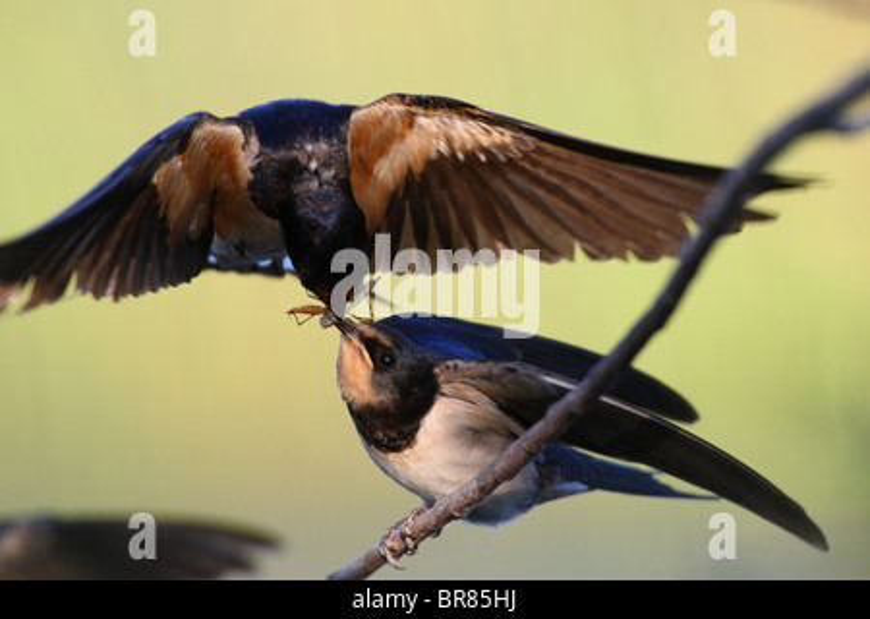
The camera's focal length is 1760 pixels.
Prompt: Distance of the perched swallow seen at (507, 391) from the lens? Tell me briefly.
Response: About 0.490 metres.

Prompt: I'd like the distance from the camera to pixel (310, 165). Tell me briefly.
Response: Roughly 0.509 metres from the viewpoint.

Prompt: Where along the depth axis is pixel (329, 244), counting from the camera? Answer in a sentence.
Response: Pixel (329, 244) sits about 0.506 metres away.

Prompt: How far away does pixel (426, 411) sit from the point where this was shot? Answer in a sentence.
Response: The depth is 0.509 metres.

Prompt: Estimate the camera's range to pixel (70, 252). Answer in a sentence.
Response: It's roughly 0.473 metres from the lens.

Prompt: Can you estimate how far the perched swallow seen at (507, 391) is from pixel (70, 252)? Tell me briefly.
Response: Estimated: 0.126 metres.

